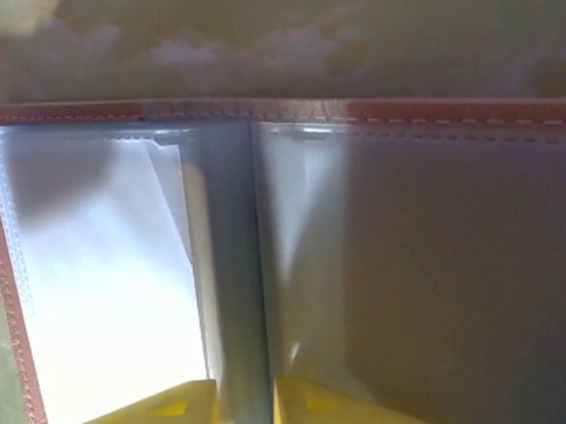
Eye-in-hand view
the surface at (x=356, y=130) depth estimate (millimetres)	77
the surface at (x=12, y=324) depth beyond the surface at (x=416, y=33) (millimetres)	73
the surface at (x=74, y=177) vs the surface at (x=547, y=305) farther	surface at (x=74, y=177)
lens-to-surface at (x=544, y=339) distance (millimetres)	73
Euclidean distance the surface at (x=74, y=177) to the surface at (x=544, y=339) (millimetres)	81
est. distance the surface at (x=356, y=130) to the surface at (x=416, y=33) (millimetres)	16
